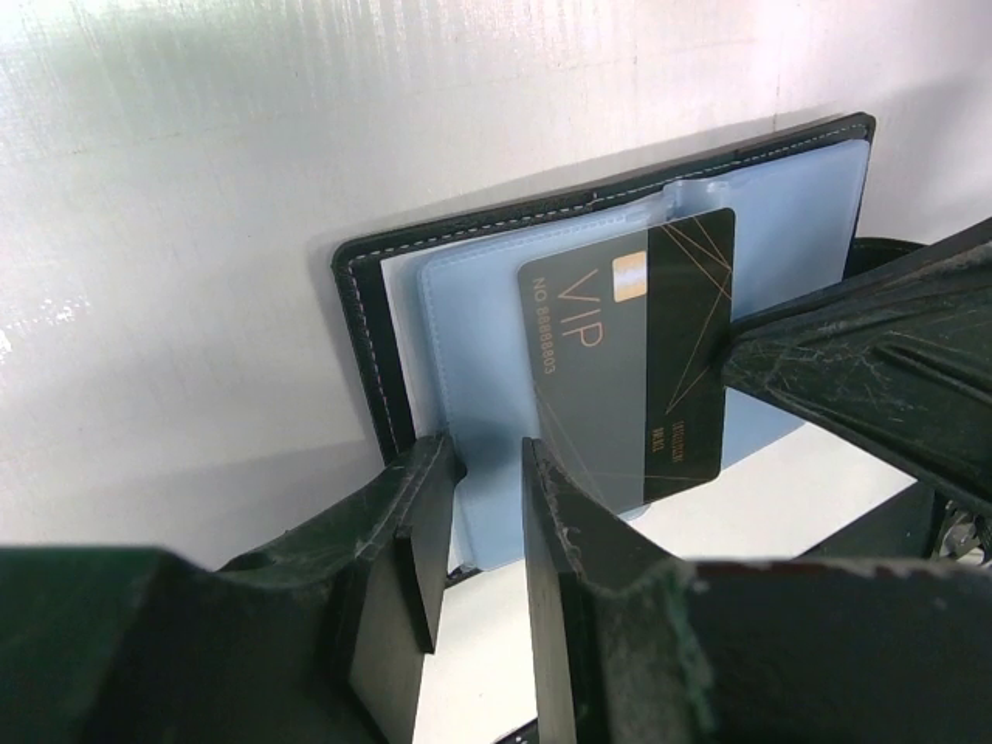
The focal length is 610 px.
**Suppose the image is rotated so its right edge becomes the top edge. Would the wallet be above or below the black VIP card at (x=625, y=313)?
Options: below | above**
below

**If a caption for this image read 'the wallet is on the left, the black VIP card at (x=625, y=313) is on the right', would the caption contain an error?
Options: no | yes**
no

